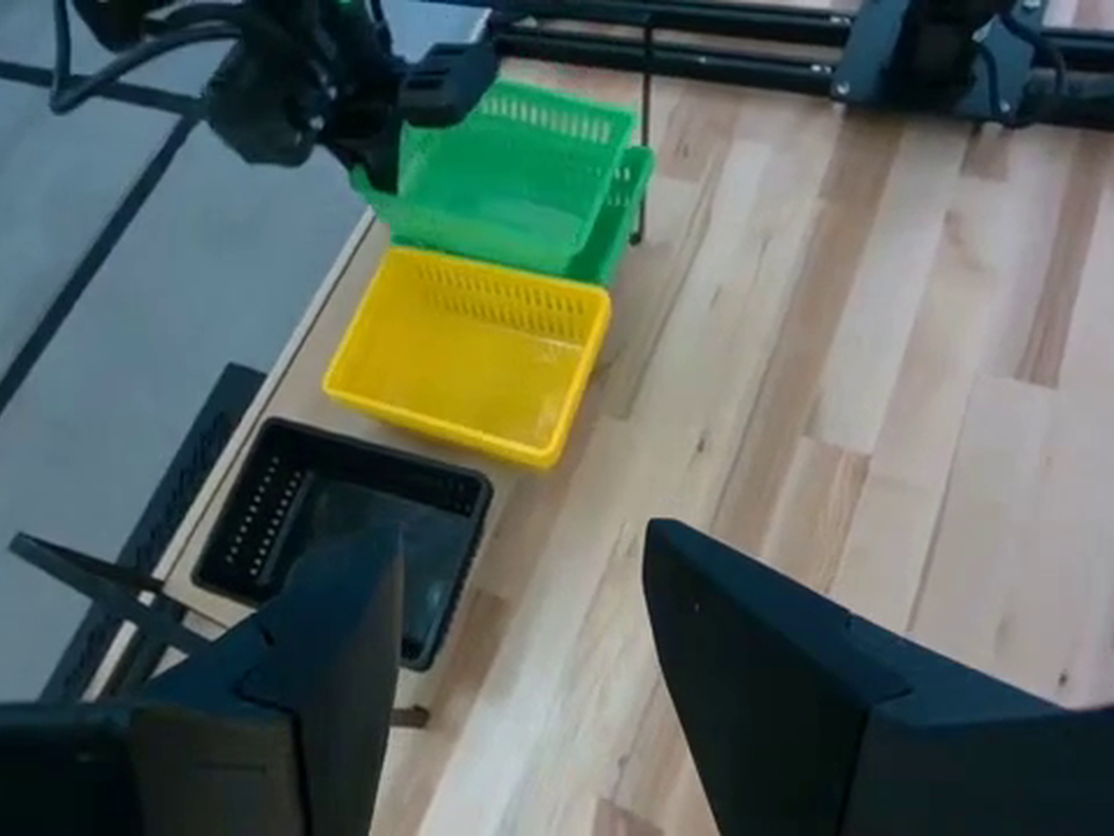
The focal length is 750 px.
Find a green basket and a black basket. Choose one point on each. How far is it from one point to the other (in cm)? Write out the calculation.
Green basket: at (504, 175), depth: about 54.4 cm
Black basket: at (330, 486), depth: about 50.9 cm
Gap across the image: about 25.3 cm
Depth gap = 54.4 - 50.9 = 3.5 cm
Total distance = sqrt(gap across the image^2 + depth gap^2) = sqrt(25.3^2 + 3.5^2) = 25.5 cm
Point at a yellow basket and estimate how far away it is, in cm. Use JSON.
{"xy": [474, 337], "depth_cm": 54.3}
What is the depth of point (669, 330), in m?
0.559
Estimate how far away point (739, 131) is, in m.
0.619
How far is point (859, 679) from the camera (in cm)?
6.2
